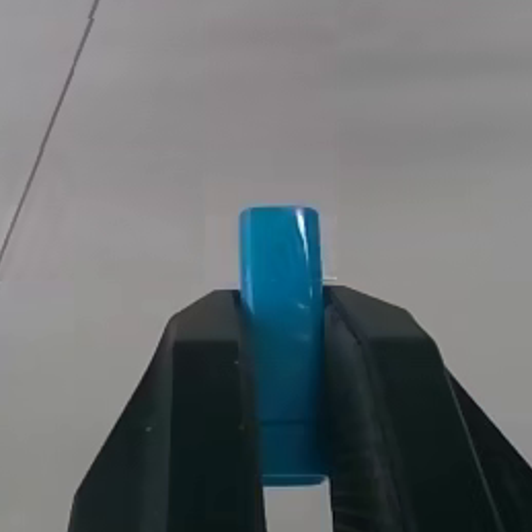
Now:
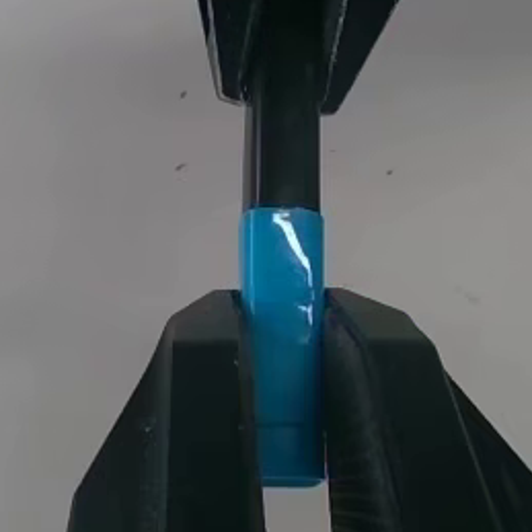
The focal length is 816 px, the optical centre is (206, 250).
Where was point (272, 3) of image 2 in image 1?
moved
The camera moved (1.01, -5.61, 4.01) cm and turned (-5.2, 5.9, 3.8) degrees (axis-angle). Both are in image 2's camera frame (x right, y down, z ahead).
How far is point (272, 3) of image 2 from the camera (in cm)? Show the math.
In image 1: it moved, so can't triangulate
Estimated depth ≈ 10.4 cm
